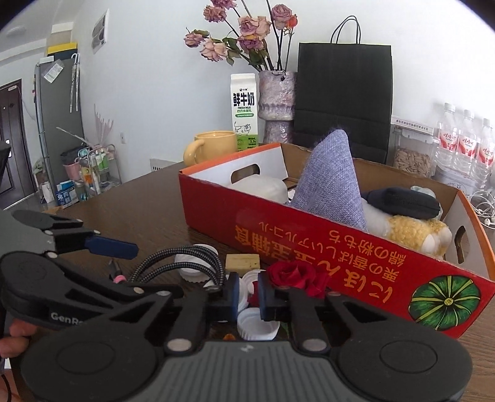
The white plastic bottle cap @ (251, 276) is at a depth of 19.1cm.
